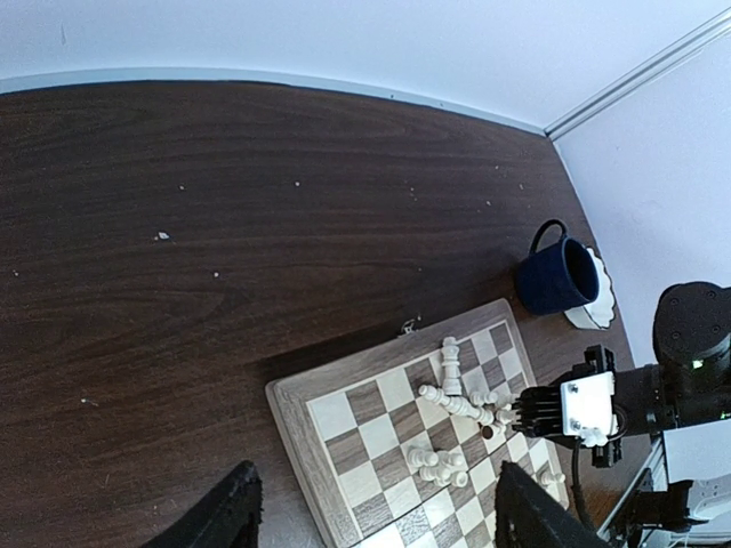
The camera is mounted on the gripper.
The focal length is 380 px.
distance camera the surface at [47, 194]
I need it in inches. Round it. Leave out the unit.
9
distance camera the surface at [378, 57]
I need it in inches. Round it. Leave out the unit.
17
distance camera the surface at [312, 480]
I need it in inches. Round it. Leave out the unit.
10
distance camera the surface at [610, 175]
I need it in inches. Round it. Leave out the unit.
27
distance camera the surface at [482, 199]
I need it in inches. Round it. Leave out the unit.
20
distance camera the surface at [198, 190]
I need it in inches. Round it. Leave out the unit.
12
